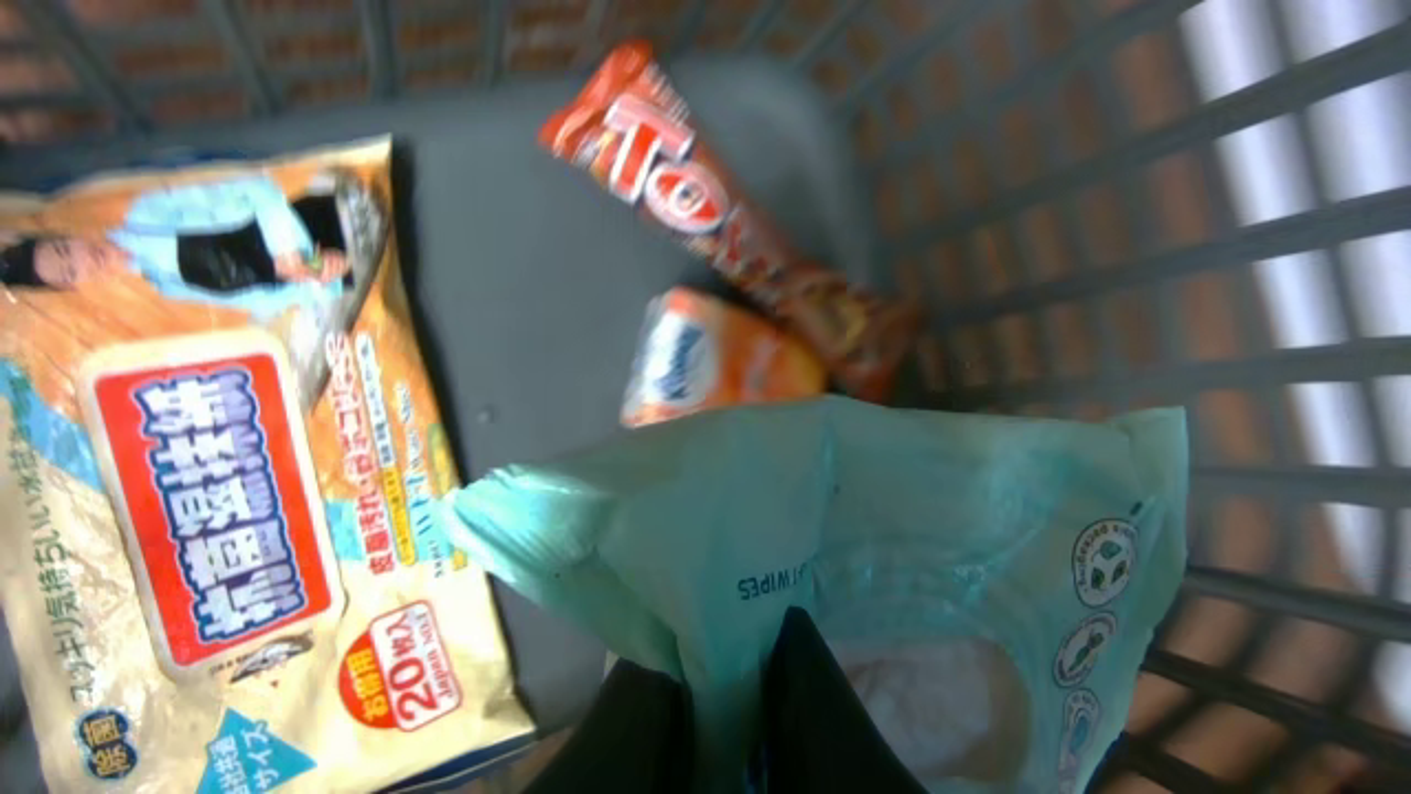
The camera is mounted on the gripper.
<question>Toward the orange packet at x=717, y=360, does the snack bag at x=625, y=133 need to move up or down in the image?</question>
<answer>Down.</answer>
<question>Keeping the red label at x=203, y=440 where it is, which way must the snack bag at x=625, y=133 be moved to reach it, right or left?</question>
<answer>Left.</answer>
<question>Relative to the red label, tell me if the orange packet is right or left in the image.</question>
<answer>Right.</answer>
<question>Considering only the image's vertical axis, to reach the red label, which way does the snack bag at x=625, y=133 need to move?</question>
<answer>Down.</answer>
